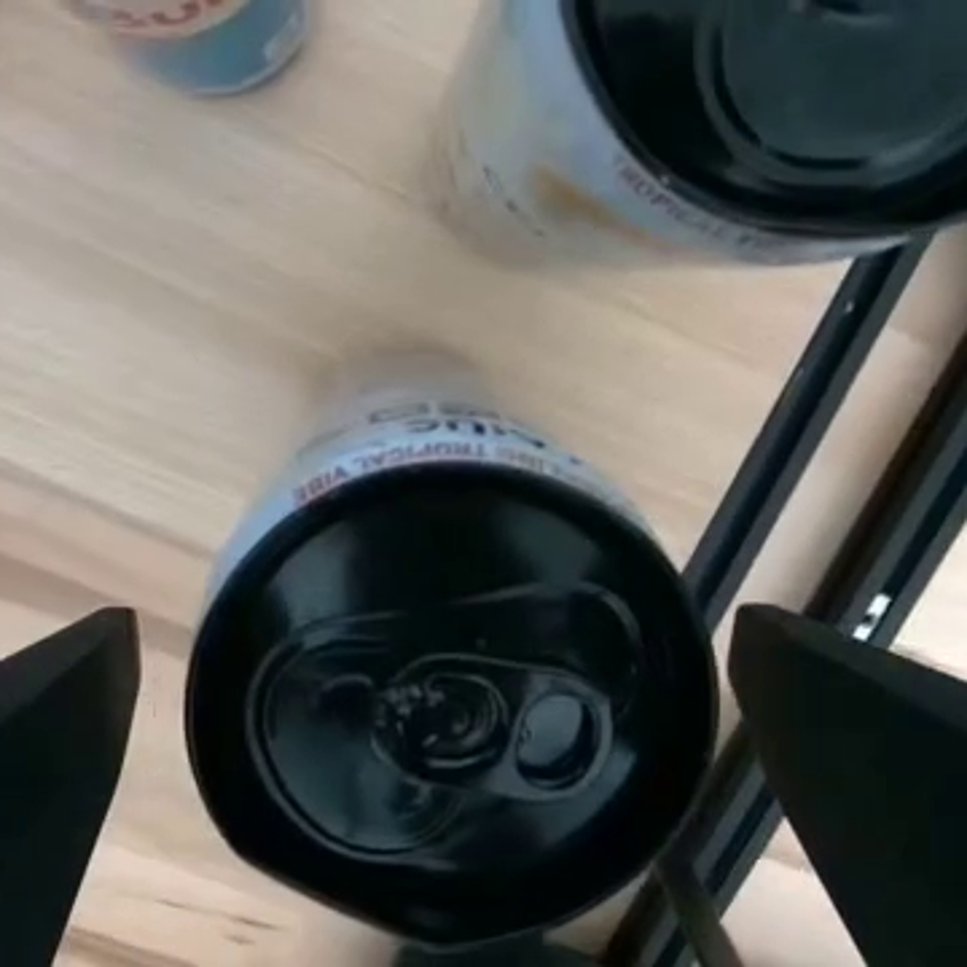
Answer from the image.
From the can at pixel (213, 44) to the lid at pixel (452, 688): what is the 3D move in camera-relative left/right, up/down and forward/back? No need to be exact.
4 centimetres to the right, 11 centimetres down, 7 centimetres back
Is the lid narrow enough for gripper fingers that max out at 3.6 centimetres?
no
